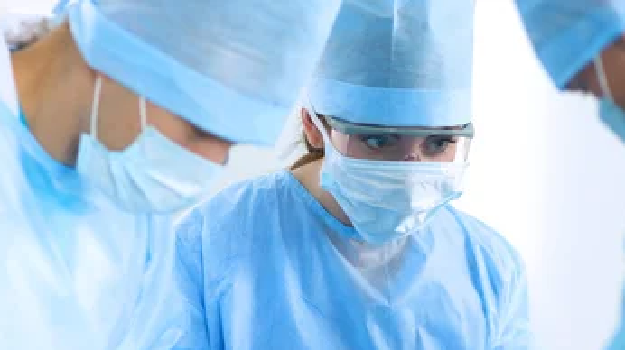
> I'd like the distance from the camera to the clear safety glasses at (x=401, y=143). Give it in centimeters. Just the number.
184.5
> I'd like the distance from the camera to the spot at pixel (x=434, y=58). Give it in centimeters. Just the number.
182.4
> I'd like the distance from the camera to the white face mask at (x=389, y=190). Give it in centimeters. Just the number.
182.3
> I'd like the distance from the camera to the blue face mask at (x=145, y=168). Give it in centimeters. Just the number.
147.0
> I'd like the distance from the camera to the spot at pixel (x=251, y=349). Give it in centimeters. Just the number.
192.0
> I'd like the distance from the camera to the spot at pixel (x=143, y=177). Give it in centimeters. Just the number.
147.9
